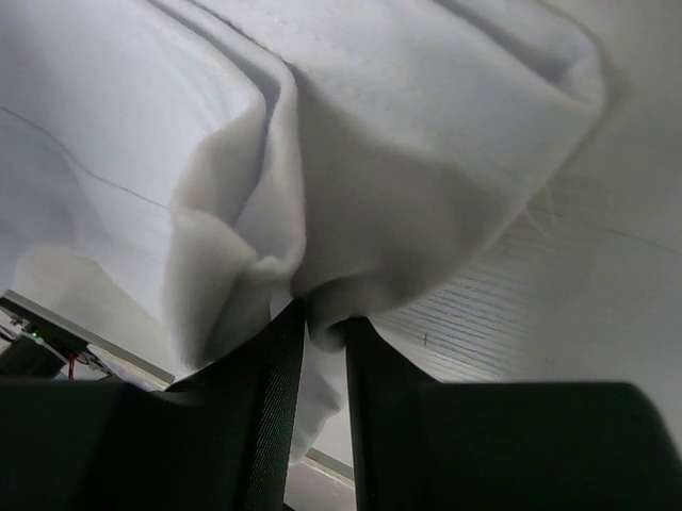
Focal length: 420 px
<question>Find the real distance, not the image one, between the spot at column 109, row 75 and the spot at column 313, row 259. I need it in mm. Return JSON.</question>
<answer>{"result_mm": 78}</answer>
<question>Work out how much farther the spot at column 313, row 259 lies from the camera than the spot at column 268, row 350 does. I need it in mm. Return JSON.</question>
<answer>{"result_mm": 31}</answer>
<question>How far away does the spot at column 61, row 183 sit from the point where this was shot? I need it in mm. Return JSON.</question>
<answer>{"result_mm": 187}</answer>
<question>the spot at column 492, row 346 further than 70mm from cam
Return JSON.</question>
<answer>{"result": true}</answer>
